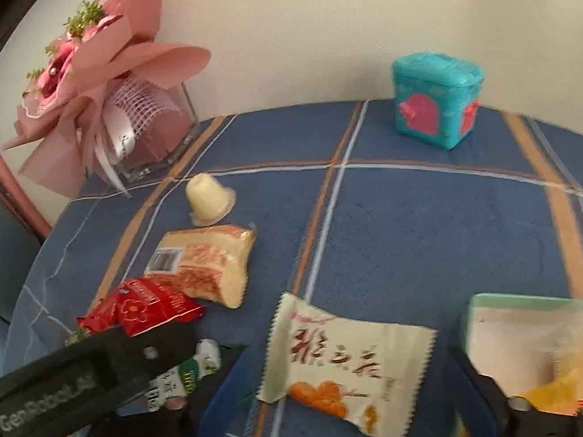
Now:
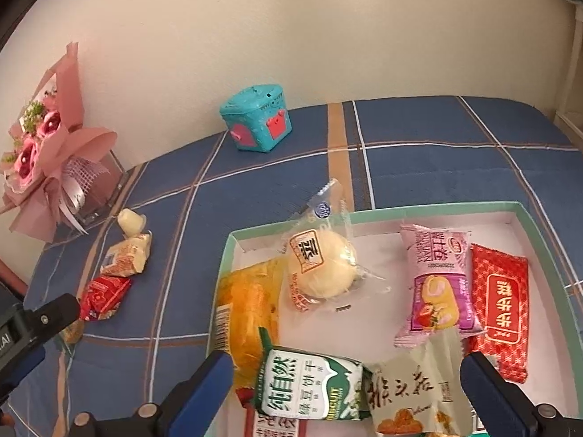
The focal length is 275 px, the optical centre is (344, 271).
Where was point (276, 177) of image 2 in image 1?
[485, 198]
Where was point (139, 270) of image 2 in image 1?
[233, 302]
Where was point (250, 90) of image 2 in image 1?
[437, 57]
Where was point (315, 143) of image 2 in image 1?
[517, 164]
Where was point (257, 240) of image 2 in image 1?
[506, 316]
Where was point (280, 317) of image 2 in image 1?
out of view
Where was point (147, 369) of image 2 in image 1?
out of view
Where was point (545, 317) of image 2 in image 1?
out of view
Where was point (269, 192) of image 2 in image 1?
[482, 220]
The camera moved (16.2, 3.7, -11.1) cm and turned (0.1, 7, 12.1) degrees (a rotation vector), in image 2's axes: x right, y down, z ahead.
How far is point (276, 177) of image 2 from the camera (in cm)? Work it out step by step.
Same point in image 1: (485, 198)
Lens distortion: too large to triangulate
Depth by eye: about 32.4 cm
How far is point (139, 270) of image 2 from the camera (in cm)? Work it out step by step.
Same point in image 1: (233, 302)
Lens distortion: too large to triangulate
Depth by eye: about 26.0 cm
